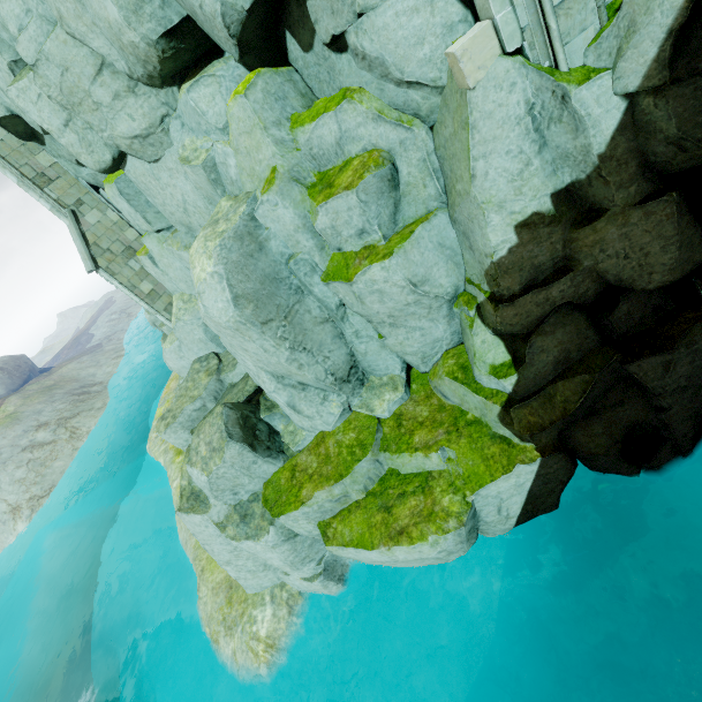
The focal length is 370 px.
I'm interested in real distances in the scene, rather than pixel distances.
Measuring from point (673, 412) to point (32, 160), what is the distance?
62.2 feet

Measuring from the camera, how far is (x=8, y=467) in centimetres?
3028

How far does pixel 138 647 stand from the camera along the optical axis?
15433 mm

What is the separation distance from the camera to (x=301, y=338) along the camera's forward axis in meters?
7.99

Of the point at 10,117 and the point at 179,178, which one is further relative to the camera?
the point at 10,117

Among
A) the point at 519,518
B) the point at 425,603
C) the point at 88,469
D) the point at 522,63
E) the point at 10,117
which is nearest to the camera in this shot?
the point at 522,63

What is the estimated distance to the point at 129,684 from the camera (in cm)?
1483

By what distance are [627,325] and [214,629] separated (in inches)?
534

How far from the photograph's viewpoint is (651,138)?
4.33 metres

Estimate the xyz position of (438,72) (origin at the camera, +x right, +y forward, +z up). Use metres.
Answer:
(1.20, 5.03, 3.82)

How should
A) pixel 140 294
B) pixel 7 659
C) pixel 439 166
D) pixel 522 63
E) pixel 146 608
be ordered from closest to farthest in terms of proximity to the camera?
1. pixel 522 63
2. pixel 439 166
3. pixel 140 294
4. pixel 146 608
5. pixel 7 659

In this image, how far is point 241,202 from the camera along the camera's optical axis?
25.1 ft

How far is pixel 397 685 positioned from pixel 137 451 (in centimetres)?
2905

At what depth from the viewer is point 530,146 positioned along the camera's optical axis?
488 centimetres

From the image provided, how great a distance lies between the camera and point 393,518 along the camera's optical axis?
7.59 metres

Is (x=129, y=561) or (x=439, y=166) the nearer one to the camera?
(x=439, y=166)

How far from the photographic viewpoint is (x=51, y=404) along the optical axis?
36.4 m

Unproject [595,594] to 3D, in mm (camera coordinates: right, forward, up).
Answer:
(4885, 7392, -4861)

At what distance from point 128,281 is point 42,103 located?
6.53 metres

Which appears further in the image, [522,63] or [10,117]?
[10,117]

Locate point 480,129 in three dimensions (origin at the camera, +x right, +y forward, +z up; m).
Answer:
(1.68, 4.78, 2.88)

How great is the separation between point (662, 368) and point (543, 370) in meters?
1.74

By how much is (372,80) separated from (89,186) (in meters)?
12.6
